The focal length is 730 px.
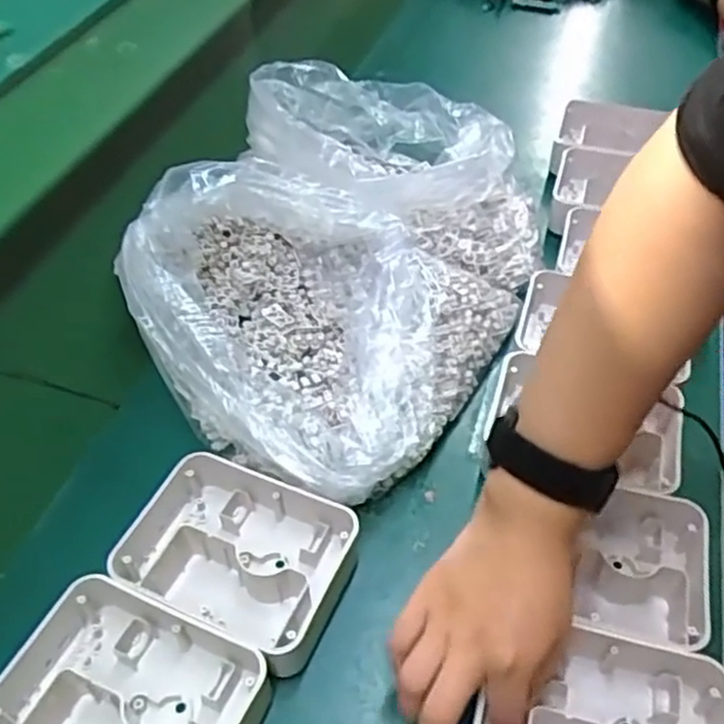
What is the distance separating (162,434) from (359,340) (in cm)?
16.1

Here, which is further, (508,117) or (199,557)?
(508,117)

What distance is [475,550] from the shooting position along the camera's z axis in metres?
0.39

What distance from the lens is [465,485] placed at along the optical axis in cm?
51.2

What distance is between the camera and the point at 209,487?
500 mm

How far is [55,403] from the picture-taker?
1.902ft

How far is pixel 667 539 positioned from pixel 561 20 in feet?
2.65

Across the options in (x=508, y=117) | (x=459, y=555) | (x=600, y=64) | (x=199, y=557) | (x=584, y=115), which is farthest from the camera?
(x=508, y=117)

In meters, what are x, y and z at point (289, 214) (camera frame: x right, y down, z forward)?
(-0.058, -0.118, 0.584)

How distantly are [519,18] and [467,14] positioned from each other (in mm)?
71

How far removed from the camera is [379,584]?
1.536 feet

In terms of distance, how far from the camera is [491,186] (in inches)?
24.95

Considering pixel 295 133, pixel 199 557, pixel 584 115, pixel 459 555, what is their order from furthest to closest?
pixel 584 115 > pixel 295 133 > pixel 199 557 > pixel 459 555

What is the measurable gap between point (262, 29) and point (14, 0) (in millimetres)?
483

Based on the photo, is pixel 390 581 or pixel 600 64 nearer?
pixel 390 581

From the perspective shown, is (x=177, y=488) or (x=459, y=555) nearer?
(x=459, y=555)

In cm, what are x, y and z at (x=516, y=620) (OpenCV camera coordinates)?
(7.7, 12.8, 36.1)

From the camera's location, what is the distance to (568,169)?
713 mm

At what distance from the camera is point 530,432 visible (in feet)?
1.20

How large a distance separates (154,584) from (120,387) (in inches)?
7.95

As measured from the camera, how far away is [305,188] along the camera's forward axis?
1.840 feet

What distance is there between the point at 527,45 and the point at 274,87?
0.48 meters

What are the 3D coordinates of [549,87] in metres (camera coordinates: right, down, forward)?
(0.274, -0.402, 1.059)
